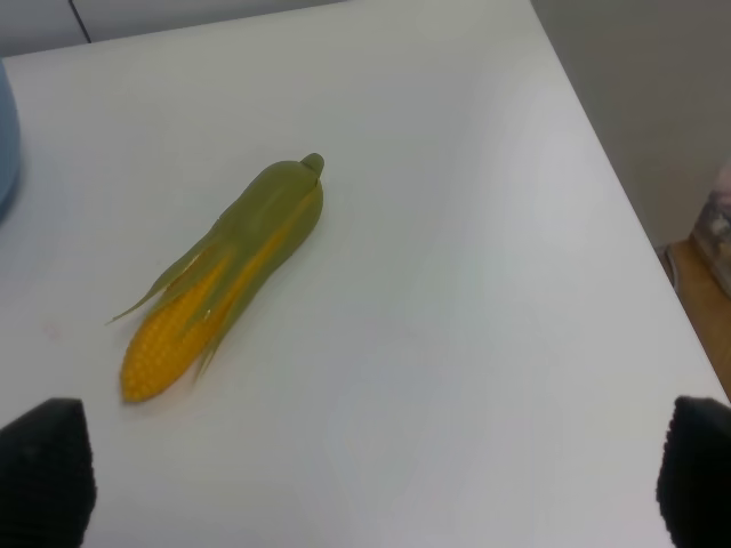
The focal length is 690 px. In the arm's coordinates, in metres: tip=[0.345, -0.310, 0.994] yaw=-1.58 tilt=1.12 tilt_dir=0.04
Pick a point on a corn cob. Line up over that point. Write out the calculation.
Corn cob: pixel (223, 277)
Going straight down, the gripper lands: below the picture
Gap right in the picture ≈ -0.097 m
Gap up in the picture ≈ 0.210 m
Picture right, in the arm's axes = (cos(yaw), sin(yaw)) = (cos(-1.58), sin(-1.58)) = (-0.009, -1.000)
Picture up, in the arm's axes = (-sin(yaw), cos(yaw)) = (1.000, -0.009)
Move = gap right × picture right + gap up × picture up = -0.097 × (-0.009, -1.000) + 0.210 × (1.000, -0.009) = (0.211, 0.095) m
Goal = tip + move = (0.345, -0.310) + (0.211, 0.095) = (0.556, -0.215) m
Distance to move = √(0.211² + 0.095²) = 0.231 m
Lined up to begin with (within 0.02 m)? 0.231 ≥ 0.02, so no
